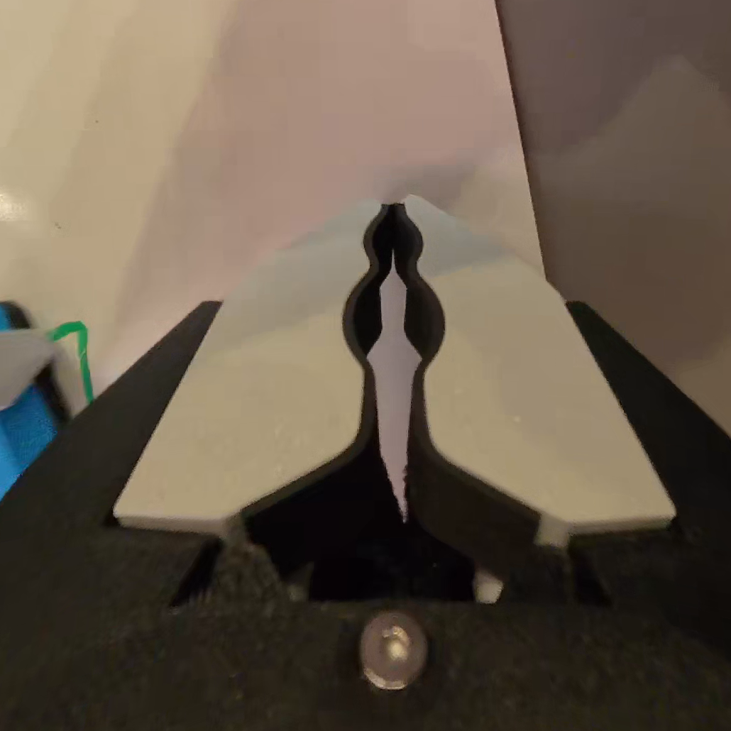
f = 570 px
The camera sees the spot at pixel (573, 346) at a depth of 8.5 cm.
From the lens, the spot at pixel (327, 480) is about 7.2 cm away.
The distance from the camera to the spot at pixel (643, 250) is 13.3 cm.
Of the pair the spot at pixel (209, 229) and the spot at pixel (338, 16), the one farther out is the spot at pixel (209, 229).
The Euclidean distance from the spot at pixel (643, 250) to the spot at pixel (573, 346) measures 6.5 cm.
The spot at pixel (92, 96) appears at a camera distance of 14.8 cm.
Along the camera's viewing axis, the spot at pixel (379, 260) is 11.0 cm out.
